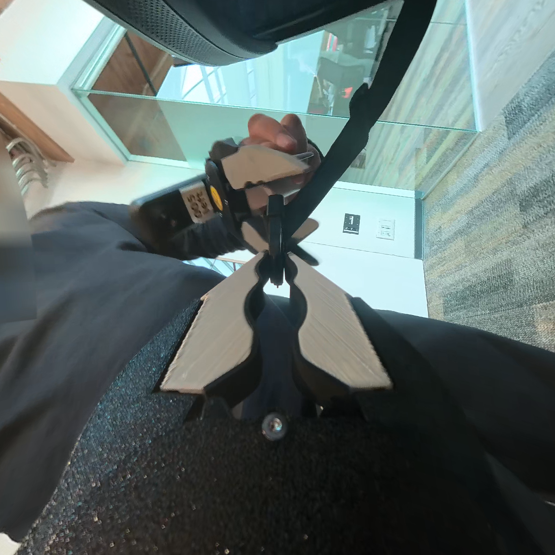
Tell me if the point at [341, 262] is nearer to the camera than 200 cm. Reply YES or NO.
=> YES.
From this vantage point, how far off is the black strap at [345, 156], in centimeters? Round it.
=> Approximately 12 cm.
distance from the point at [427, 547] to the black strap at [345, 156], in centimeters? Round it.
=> About 13 cm.
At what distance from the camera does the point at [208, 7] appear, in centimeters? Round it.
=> It's 12 cm away.
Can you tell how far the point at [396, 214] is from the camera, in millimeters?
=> Depth: 1735 mm.
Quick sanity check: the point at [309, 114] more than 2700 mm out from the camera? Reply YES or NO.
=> NO.
